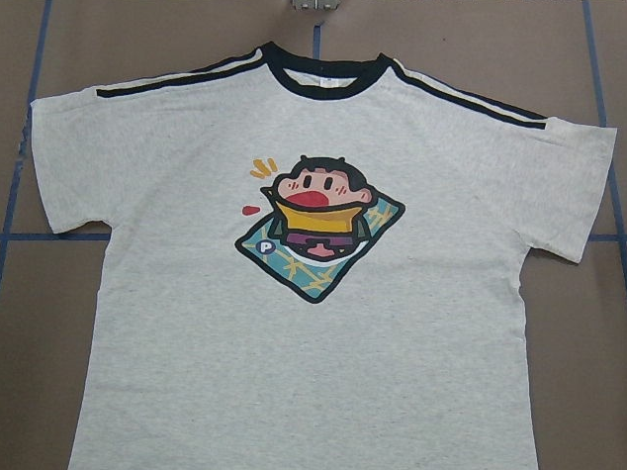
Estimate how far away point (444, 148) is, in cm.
94.2
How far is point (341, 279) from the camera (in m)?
0.871
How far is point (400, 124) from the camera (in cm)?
96.4
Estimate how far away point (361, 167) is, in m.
0.937
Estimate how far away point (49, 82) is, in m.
0.977
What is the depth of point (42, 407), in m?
0.818
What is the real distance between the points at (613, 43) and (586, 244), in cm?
34.5
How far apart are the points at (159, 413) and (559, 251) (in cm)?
53.9
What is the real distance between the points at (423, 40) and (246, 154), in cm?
32.4
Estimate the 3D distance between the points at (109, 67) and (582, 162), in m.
0.676
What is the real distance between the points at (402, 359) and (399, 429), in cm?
8.5
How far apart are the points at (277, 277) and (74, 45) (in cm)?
46.8
